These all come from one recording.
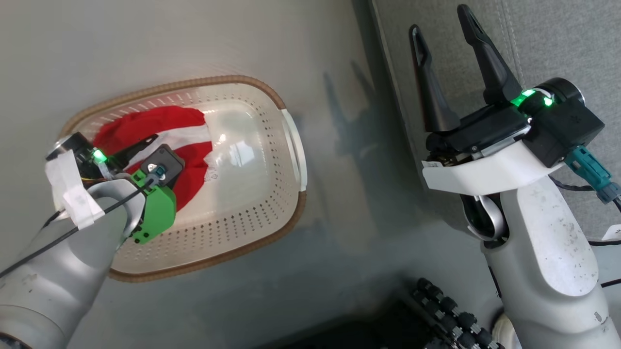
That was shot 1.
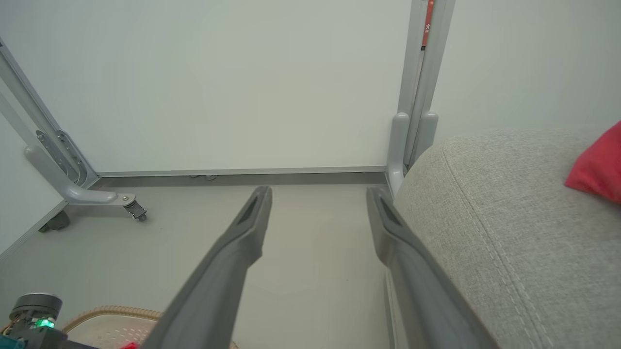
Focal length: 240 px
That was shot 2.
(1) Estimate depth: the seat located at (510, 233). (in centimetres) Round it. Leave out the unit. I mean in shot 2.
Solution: 17
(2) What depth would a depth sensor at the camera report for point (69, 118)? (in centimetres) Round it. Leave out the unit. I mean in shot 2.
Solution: 64
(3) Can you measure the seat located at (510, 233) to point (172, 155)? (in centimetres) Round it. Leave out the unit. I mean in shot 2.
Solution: 77
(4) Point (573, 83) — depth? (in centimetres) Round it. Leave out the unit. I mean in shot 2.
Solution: 50
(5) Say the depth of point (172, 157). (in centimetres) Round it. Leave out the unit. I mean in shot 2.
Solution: 70
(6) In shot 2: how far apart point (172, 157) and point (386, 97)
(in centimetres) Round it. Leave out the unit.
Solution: 62
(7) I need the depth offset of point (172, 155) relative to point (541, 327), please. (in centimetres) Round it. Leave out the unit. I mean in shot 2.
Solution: 56
